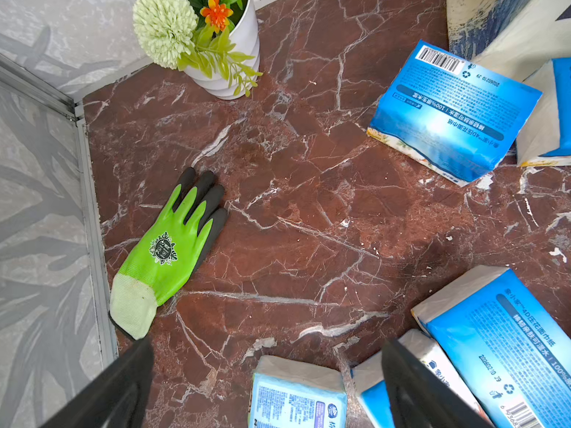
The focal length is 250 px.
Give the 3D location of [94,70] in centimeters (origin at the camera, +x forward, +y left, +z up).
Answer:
(43.4, 35.6, 24.9)

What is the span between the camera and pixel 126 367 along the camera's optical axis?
7.4 cm

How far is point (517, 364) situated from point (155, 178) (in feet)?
1.552

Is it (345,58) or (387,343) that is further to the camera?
(345,58)

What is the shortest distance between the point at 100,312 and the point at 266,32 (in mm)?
526

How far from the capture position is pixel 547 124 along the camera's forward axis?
26.9cm

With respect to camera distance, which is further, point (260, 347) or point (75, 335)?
point (75, 335)

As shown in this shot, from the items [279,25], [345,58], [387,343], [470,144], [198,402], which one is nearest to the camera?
[387,343]

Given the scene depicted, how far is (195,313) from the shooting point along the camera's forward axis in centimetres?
34.4

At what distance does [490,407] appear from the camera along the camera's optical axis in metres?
0.226

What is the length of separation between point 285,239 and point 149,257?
7.83 inches

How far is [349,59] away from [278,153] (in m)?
0.166

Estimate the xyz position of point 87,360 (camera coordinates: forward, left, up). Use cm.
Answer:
(38.2, 32.5, -22.4)

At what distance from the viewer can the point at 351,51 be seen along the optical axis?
0.371m

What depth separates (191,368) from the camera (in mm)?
334

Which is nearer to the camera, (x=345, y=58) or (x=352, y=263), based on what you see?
(x=352, y=263)

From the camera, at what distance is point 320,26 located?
0.384 metres

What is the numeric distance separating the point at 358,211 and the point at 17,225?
0.494 m

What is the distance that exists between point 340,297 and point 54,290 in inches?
17.16

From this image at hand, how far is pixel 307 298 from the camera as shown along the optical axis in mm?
328

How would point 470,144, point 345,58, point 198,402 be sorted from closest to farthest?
point 470,144
point 198,402
point 345,58

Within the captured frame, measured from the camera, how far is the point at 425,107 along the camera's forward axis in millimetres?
271

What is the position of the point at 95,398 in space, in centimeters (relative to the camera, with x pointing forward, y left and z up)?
(6.3, 5.1, -4.6)
